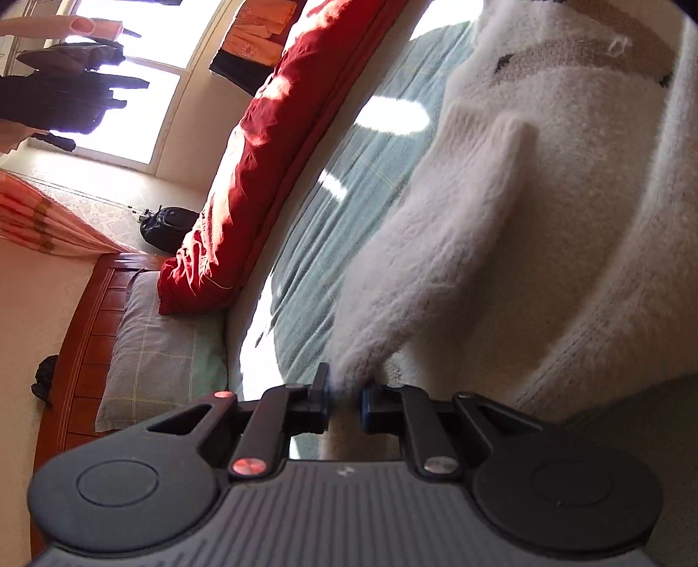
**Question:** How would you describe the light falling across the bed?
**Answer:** Bright patches of sunlight

**Question:** Which is the far one, the black bag at (168,229) or point (154,116)? Format: JSON
**Answer:** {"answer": "point (154,116)"}

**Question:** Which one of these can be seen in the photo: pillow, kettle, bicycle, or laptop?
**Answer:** Pillow

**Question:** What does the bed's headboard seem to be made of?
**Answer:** Reddish-brown wood

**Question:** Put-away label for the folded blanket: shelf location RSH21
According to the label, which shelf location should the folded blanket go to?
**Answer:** The folded blanket should go to shelf location RSH21.

